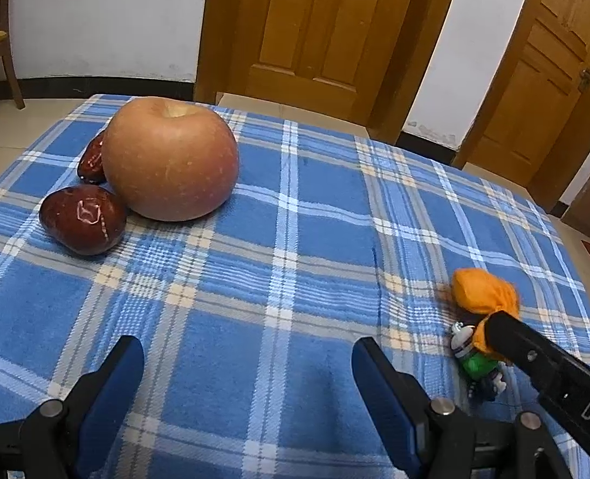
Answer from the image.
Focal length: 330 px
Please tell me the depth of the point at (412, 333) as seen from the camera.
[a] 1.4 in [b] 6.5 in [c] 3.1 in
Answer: [b]
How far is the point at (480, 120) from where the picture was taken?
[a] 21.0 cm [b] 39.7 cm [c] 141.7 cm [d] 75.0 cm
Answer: [c]
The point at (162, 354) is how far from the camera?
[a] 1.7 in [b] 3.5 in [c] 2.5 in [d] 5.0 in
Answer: [d]
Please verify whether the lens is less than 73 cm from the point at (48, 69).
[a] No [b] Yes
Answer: [a]
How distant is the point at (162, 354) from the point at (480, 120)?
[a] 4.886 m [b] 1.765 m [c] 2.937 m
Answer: [b]
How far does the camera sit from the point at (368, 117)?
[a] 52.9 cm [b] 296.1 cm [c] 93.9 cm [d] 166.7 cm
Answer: [d]
